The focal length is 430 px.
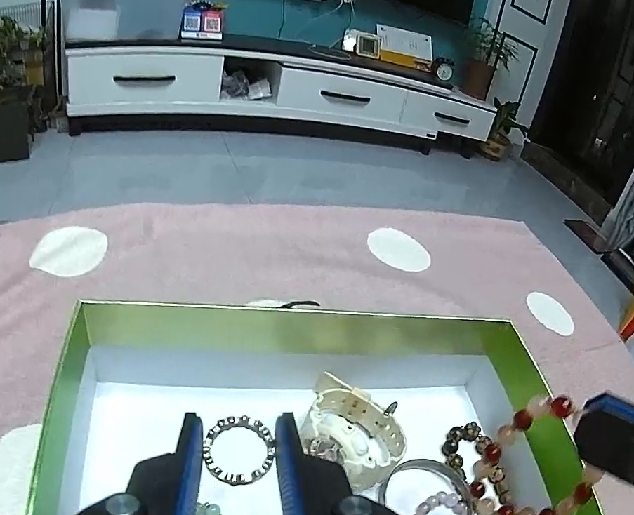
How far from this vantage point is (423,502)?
8.89 inches

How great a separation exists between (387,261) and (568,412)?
1.039ft

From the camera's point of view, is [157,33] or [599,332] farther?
[157,33]

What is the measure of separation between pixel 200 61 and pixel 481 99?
1.514 metres

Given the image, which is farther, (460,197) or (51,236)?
(460,197)

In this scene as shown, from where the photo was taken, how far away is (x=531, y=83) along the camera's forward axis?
93.45 inches

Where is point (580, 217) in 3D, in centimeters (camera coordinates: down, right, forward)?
(-28.5, 157.2, 220.3)

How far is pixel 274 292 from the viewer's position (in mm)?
353

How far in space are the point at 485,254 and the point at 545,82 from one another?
8.520 feet

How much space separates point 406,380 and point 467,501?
0.096m

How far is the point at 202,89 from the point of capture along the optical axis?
5.146ft

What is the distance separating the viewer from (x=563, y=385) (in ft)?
1.160

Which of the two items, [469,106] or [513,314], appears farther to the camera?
[469,106]

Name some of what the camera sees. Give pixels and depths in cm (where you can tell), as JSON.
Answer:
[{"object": "metal link bracelet", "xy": [240, 450]}, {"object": "green box", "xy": [554, 417]}, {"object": "pale pink bead bracelet", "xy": [436, 505]}, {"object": "brown bead bracelet", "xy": [464, 441]}, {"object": "cream watch", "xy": [353, 431], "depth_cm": 21.3}, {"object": "small dark clip", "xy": [291, 304]}]

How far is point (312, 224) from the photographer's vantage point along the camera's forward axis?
0.447 m

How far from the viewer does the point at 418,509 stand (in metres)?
0.223

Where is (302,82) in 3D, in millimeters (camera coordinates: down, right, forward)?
(-725, -34, 1687)

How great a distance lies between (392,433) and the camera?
24.8cm
